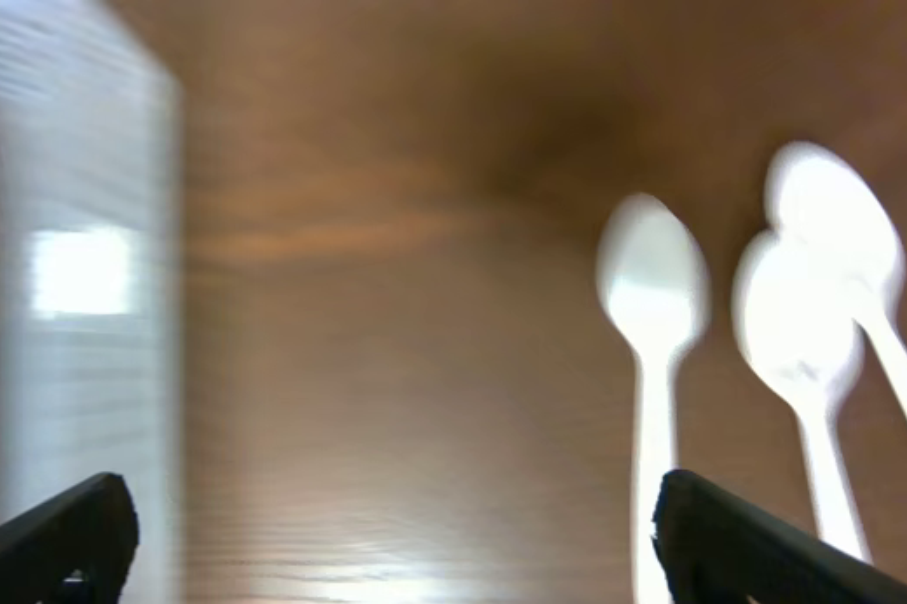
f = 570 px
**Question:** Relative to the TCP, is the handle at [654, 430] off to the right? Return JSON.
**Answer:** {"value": true}

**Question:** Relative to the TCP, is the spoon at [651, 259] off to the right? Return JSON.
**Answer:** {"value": true}

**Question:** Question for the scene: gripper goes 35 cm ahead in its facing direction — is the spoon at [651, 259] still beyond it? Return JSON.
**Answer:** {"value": false}

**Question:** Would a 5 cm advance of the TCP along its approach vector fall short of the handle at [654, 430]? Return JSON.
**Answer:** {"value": true}

